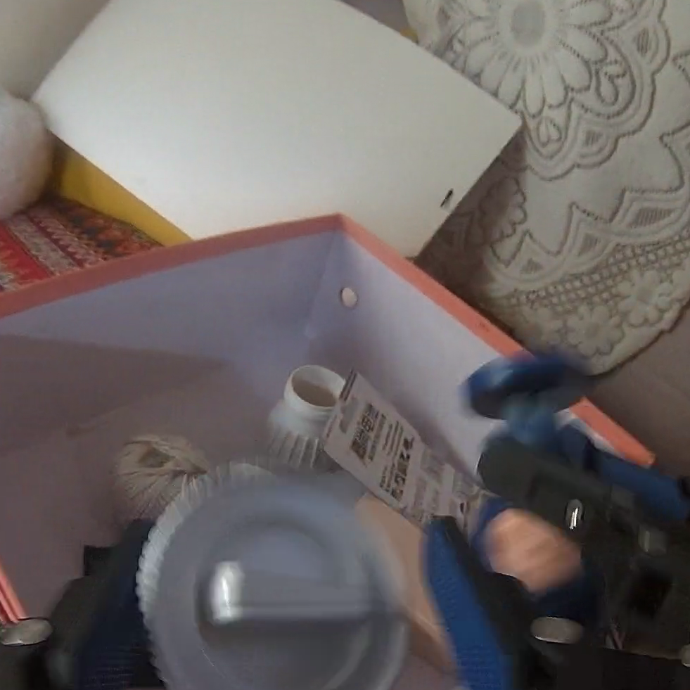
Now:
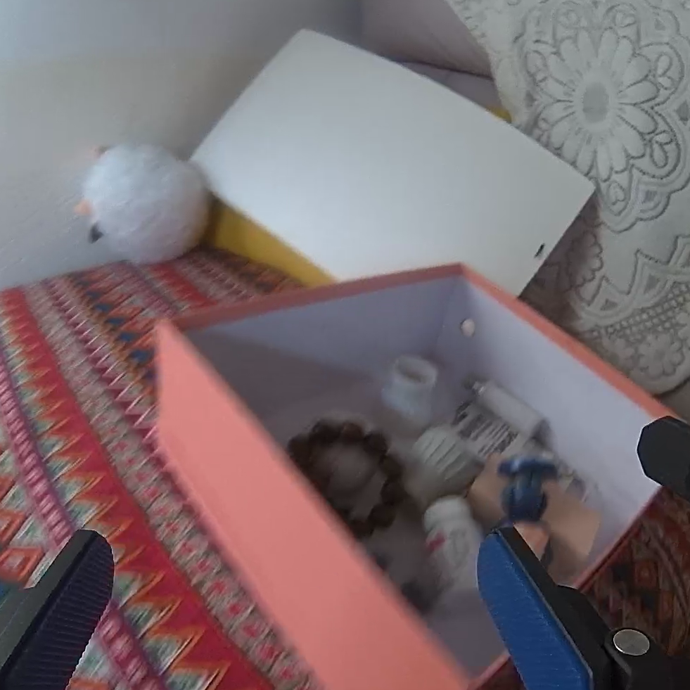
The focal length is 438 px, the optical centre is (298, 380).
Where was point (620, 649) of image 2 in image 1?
on the gripper
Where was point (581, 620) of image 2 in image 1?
on the gripper
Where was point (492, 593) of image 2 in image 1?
on the gripper
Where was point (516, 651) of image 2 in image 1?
on the gripper
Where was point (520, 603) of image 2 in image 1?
on the gripper
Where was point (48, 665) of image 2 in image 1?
on the gripper
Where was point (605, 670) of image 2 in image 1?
on the gripper
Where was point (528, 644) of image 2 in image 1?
on the gripper
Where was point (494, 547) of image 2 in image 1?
on the gripper
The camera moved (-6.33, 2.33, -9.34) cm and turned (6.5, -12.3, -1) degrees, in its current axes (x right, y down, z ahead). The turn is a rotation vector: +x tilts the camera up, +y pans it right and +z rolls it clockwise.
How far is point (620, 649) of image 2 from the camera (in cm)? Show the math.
Same point in image 1: it moves with the camera, so can't triangulate
Depth ≈ 5.1 cm
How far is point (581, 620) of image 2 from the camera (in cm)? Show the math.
Same point in image 1: it moves with the camera, so can't triangulate
Depth ≈ 6.2 cm
